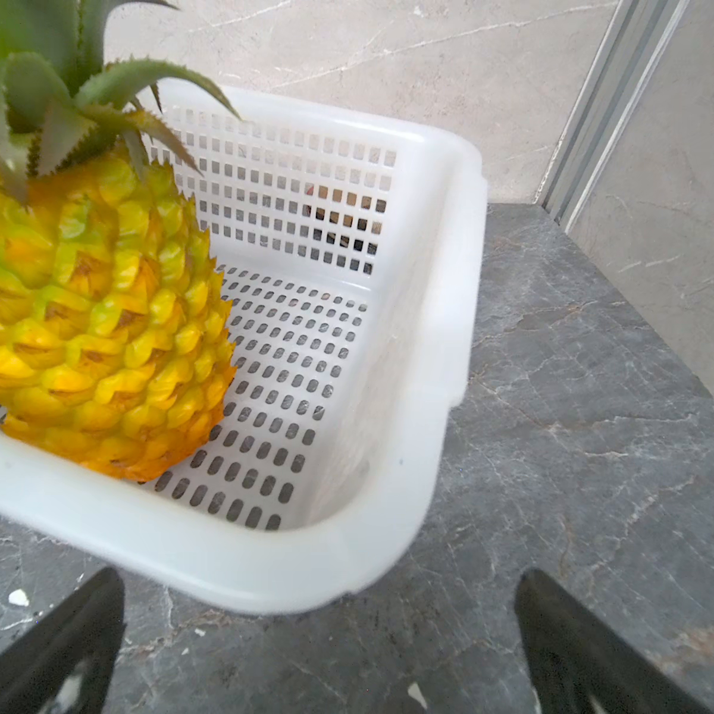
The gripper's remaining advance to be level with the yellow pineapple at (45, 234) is 0.053 metres.
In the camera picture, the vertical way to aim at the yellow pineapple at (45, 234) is up.
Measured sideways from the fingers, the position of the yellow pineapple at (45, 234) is 0.081 metres left.
